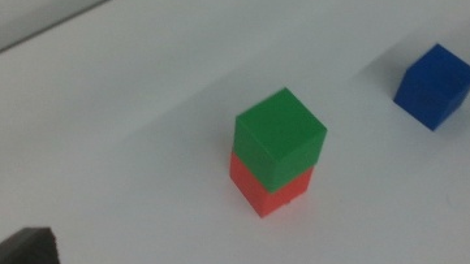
Going from the blue cube at pixel (x=438, y=81) to the green cube at pixel (x=279, y=130), what are the camera-frame left/right, up/down and forward/back distances? Measure in mm. Roughly is fine.
left by 149 millimeters, down by 43 millimeters and back by 104 millimeters

Can you confirm whether the green cube at pixel (x=279, y=130) is narrower than 100 millimeters?
yes

